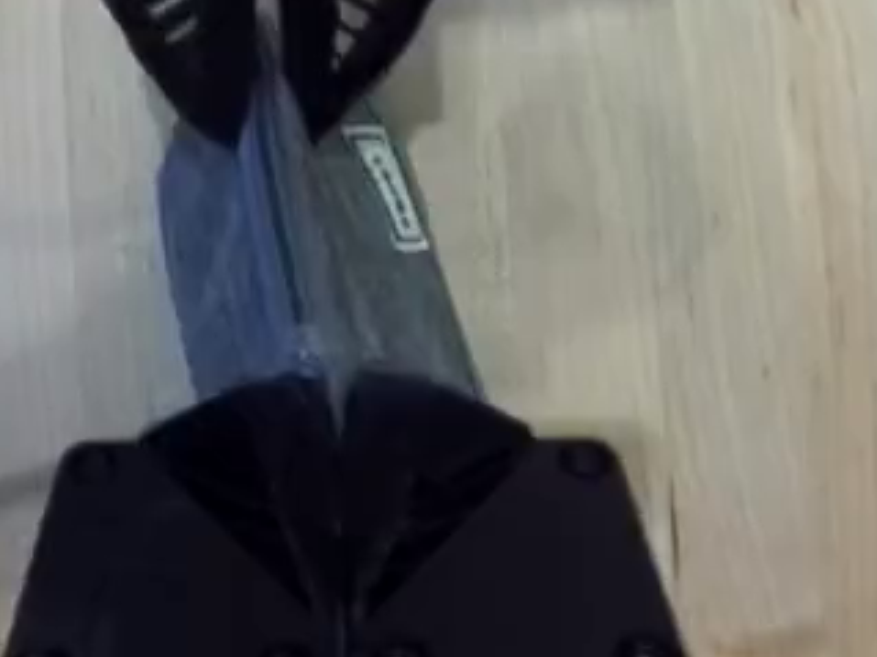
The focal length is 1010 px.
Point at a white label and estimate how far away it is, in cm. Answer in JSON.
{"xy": [364, 136], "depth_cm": 25.8}
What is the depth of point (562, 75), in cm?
32.4
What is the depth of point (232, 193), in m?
0.237
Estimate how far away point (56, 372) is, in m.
0.310
